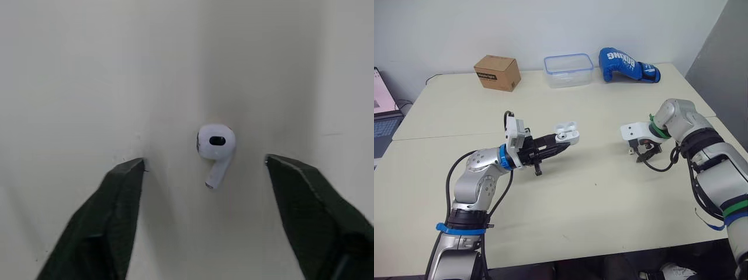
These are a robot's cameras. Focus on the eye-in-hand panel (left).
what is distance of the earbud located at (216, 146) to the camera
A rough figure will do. 10 cm
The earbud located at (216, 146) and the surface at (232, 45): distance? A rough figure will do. 4 cm
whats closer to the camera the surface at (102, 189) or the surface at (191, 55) the surface at (102, 189)
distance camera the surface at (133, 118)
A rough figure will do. 10 cm
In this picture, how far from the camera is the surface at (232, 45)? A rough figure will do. 9 cm
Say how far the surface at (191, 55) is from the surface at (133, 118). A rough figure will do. 4 cm
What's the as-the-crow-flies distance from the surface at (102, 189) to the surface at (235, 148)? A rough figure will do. 6 cm
